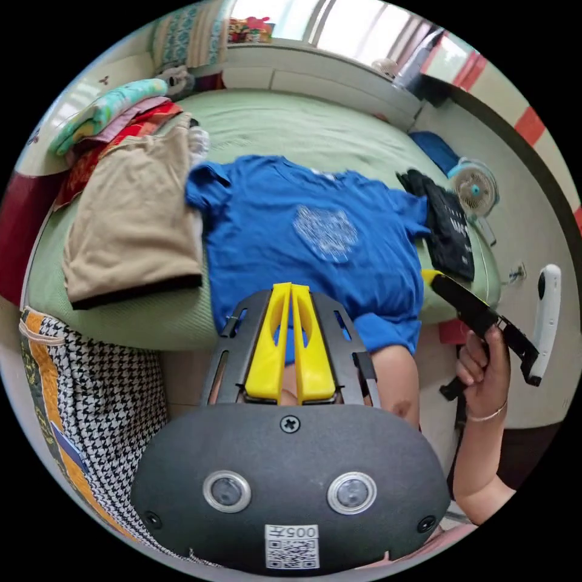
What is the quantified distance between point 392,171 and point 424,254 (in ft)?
1.169

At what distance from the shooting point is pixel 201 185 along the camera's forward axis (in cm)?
21.9

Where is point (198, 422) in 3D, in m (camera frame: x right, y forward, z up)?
(-0.032, 0.043, -0.043)

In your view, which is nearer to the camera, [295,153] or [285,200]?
[285,200]

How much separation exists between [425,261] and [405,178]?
30.7 centimetres

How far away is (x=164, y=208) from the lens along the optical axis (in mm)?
191

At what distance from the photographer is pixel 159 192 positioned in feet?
0.614

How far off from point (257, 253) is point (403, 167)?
0.729 meters

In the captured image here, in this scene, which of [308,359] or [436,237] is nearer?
[308,359]

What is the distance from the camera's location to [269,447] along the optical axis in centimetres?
4.0

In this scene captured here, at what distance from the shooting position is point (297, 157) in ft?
1.183

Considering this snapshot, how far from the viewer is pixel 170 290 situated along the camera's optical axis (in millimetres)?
220

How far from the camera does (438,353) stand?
0.826 metres

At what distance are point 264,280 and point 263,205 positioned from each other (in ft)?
0.495

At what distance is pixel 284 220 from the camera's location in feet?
0.973

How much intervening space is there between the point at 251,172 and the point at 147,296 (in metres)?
0.317

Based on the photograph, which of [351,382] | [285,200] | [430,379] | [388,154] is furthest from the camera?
[430,379]

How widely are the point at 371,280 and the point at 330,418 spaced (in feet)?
0.955

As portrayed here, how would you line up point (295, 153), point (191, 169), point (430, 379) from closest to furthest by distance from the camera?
point (191, 169) < point (295, 153) < point (430, 379)

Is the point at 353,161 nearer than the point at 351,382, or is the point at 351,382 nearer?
the point at 351,382

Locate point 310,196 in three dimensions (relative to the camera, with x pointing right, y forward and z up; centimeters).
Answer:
(3.7, 32.4, 21.1)

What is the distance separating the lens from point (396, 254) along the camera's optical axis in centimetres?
32.6

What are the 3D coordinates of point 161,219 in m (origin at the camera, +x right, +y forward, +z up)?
(-0.195, 0.191, 0.114)
